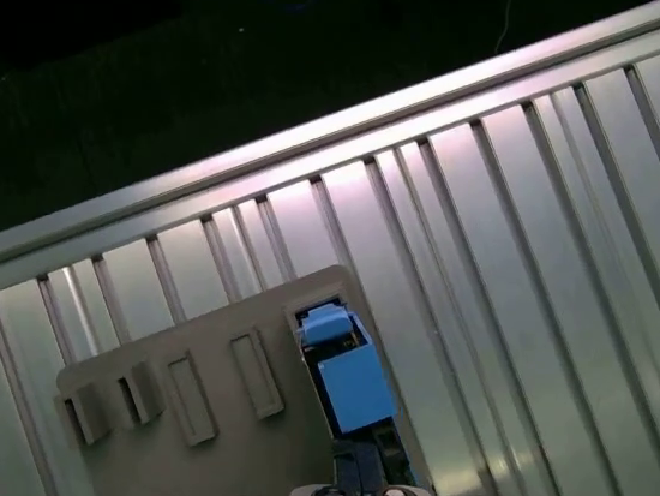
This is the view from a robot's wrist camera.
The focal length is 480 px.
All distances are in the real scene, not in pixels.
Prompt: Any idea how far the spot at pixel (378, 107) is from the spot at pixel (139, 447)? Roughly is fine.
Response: ~28 cm

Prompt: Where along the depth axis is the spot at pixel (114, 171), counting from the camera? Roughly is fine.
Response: ~115 cm

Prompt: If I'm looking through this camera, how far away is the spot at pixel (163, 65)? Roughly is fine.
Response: ~117 cm

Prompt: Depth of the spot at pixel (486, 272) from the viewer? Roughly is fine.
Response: ~33 cm

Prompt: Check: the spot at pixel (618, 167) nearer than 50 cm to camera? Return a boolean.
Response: True

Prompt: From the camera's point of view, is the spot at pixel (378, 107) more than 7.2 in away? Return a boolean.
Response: True

